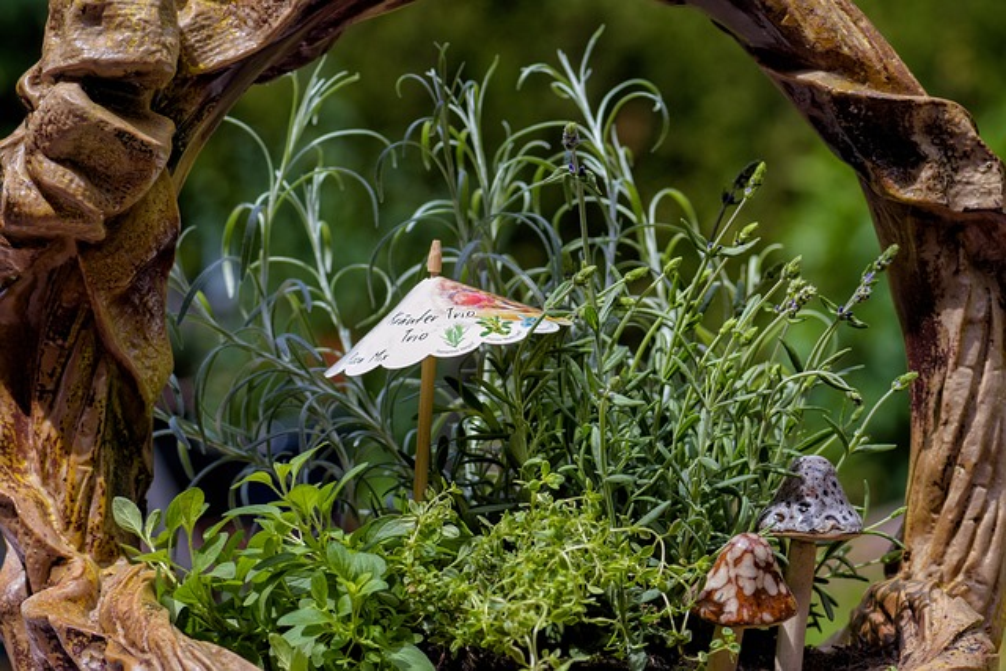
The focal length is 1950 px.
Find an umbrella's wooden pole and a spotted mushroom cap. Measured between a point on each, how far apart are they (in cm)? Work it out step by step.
Umbrella's wooden pole: pixel (425, 401), depth ~ 81.2 cm
Spotted mushroom cap: pixel (811, 505), depth ~ 74.5 cm
Offset in the image plane ~ 15.5 cm
Depth offset = 81.2 - 74.5 = 6.7 cm
Straight-line distance = sqrt(offset in the image plane**2 + depth offset**2) = sqrt(15.5**2 + 6.7**2) = 16.9 cm
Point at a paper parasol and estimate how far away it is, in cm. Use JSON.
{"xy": [439, 338], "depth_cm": 75.4}
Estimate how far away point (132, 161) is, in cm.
70.4
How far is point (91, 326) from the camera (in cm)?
73.6
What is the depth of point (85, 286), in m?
0.727
